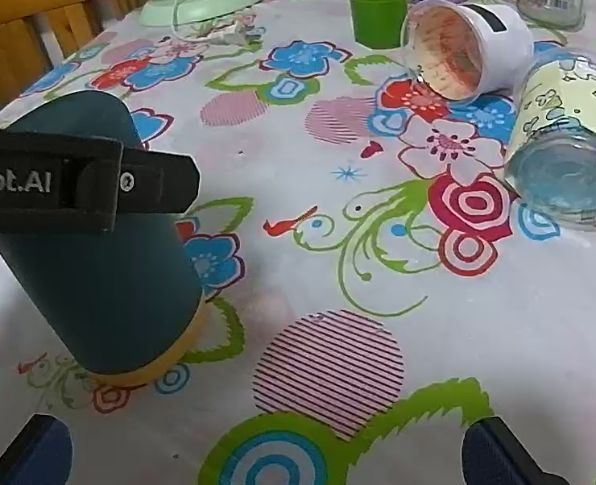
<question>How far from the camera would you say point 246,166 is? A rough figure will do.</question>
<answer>30 centimetres</answer>
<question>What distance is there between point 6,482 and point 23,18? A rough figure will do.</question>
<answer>98 centimetres</answer>
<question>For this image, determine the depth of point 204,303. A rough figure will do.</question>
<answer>23 centimetres</answer>
